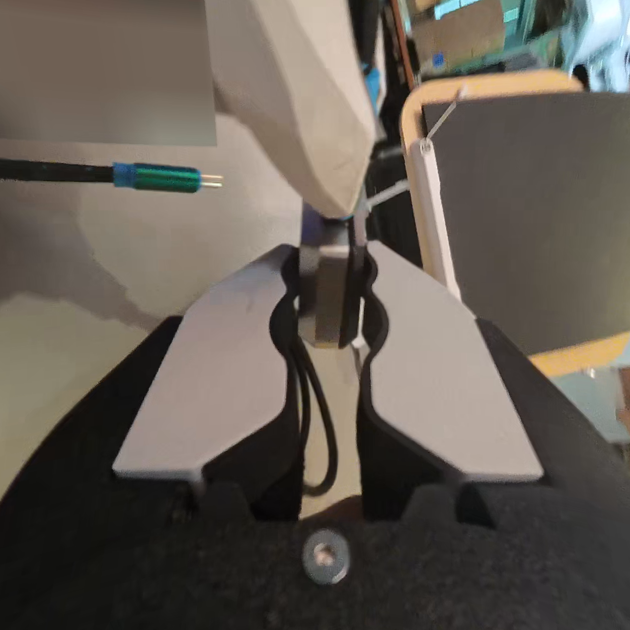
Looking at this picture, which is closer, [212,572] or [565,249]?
[212,572]

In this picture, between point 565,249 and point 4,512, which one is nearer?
point 4,512

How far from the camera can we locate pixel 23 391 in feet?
0.511

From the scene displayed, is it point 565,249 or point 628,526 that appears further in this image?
point 565,249

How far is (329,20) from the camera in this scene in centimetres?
5.8

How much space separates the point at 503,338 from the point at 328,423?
0.313 m

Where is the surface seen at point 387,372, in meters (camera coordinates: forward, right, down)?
(0.081, 0.015, 0.011)

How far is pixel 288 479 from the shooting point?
0.302 metres

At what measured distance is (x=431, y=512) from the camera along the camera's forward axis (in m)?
0.059

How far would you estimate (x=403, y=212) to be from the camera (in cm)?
181.2

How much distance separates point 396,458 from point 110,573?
0.043 metres

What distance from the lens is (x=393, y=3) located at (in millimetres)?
2005

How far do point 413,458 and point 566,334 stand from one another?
45.7cm

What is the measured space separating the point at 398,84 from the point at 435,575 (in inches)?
104.08

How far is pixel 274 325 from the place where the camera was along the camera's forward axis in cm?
9.5

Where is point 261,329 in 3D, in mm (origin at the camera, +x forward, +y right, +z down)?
(92, -12, 3)

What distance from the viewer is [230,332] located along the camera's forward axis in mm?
91

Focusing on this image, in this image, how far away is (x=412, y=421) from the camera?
7.1 centimetres

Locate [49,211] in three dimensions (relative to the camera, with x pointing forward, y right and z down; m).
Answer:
(0.171, -0.112, -0.045)

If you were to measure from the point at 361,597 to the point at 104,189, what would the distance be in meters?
0.207

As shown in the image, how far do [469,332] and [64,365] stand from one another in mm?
161
